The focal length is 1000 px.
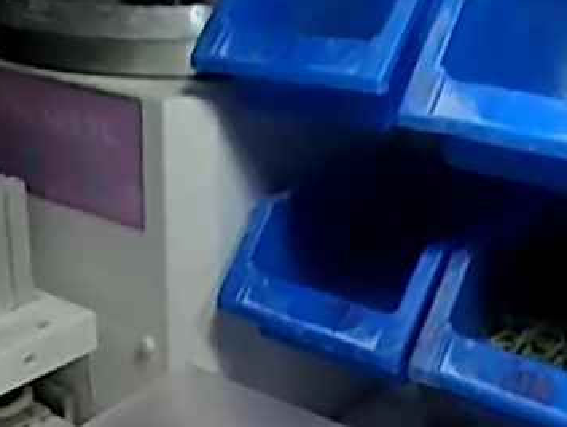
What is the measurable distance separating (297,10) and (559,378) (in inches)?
9.86

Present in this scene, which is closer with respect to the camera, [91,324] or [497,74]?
[497,74]

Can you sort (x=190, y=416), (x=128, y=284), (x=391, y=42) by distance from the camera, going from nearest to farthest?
1. (x=391, y=42)
2. (x=190, y=416)
3. (x=128, y=284)

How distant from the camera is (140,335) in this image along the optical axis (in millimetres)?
609

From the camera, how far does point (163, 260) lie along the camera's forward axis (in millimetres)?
579

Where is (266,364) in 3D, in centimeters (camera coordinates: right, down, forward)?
(-1.0, 9.4, 63.0)

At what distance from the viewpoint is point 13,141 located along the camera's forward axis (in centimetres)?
64.5

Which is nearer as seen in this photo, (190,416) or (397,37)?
(397,37)

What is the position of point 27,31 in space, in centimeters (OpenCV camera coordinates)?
(-15.3, -10.9, 60.8)

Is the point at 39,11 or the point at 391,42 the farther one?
the point at 39,11

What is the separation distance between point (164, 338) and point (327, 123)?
16.0 centimetres

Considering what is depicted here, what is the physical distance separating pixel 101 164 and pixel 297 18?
143 millimetres

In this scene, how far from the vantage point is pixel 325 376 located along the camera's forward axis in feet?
2.123

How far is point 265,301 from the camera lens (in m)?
0.554

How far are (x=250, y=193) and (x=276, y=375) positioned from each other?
13.0 centimetres

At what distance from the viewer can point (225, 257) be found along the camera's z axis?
57.8 cm

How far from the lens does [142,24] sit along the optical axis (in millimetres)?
587

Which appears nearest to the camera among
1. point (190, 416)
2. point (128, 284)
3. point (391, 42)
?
point (391, 42)

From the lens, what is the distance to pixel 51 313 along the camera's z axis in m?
0.603

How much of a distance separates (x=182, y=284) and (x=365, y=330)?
0.395ft

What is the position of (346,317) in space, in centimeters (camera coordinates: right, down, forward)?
(3.3, 5.4, 52.2)

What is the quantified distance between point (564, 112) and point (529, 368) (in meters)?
0.124

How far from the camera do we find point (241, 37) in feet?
1.733
